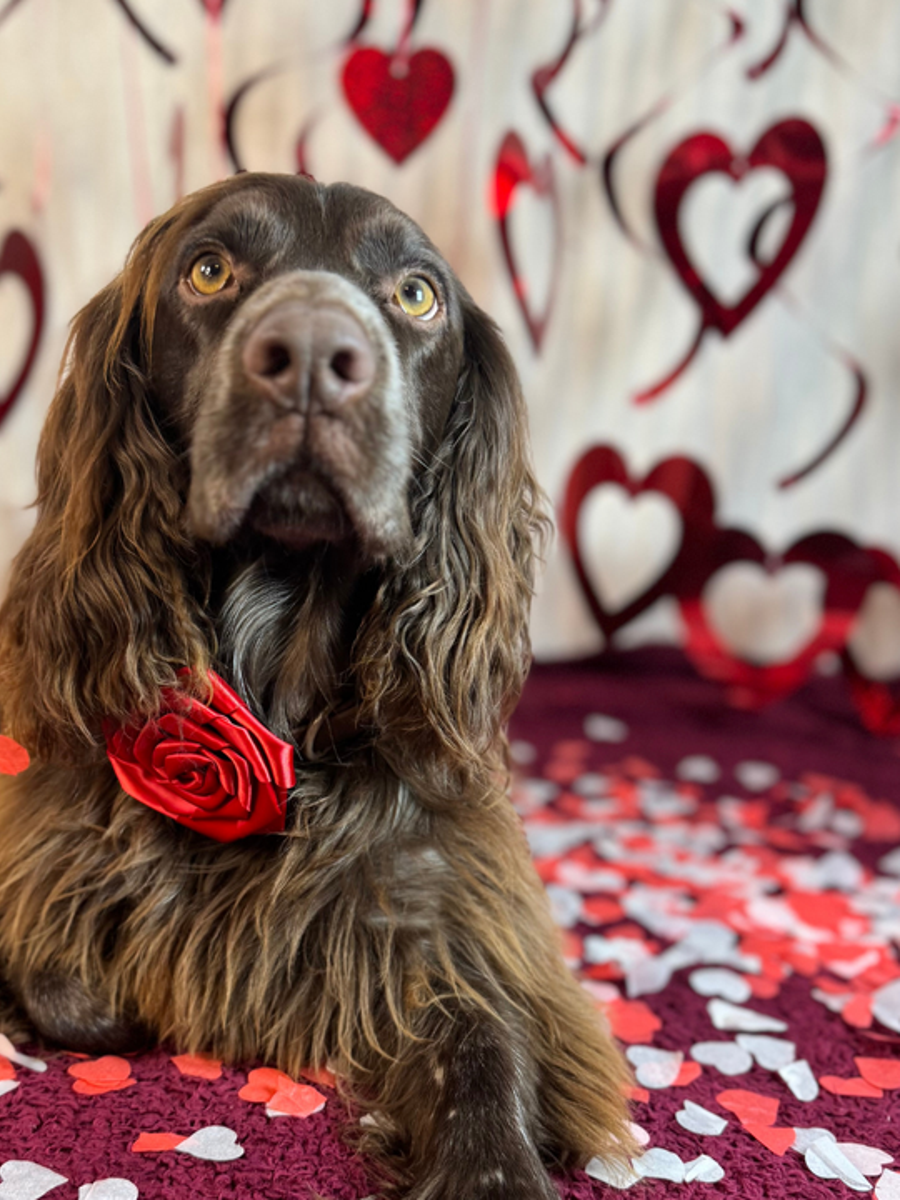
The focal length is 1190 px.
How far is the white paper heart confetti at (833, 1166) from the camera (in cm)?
41.9
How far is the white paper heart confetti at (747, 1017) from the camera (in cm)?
52.0
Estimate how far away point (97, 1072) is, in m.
0.438
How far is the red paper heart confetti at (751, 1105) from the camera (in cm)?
45.2
